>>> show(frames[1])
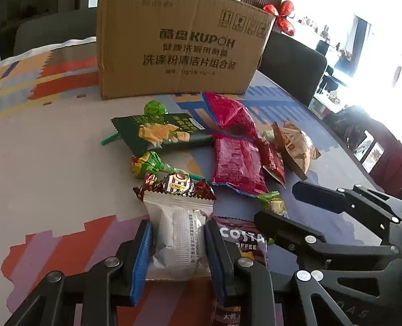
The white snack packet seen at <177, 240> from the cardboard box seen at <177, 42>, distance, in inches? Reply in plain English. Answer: Roughly 8.3 in.
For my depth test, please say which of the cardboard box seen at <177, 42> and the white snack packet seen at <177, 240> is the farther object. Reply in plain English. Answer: The cardboard box.
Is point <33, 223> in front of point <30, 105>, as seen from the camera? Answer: Yes.
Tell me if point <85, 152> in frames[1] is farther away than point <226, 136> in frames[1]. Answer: No.
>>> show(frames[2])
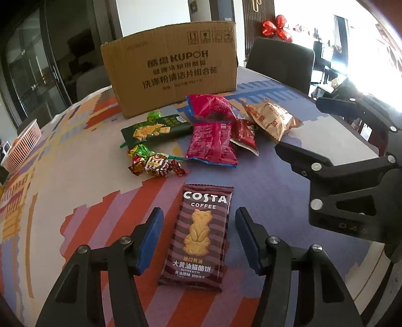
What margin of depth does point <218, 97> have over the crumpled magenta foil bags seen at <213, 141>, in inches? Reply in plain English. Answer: Point <218, 97> is farther by 1.5 in.
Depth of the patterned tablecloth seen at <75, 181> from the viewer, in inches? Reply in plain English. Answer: The patterned tablecloth seen at <75, 181> sits about 6.7 in away.
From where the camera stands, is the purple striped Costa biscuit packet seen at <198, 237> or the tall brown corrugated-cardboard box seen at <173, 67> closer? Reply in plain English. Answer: The purple striped Costa biscuit packet is closest.
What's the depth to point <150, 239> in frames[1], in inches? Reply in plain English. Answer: The camera is 3.8 in from point <150, 239> in frames[1].
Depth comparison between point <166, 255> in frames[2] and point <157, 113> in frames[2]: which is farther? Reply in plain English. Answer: Point <157, 113> in frames[2] is more distant.
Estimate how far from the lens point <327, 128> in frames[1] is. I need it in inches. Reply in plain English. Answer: About 13.4 in.
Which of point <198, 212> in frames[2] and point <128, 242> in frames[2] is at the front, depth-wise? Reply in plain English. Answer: Closer: point <128, 242> in frames[2]
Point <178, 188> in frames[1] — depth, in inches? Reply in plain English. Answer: Somewhere near 5.4 in.
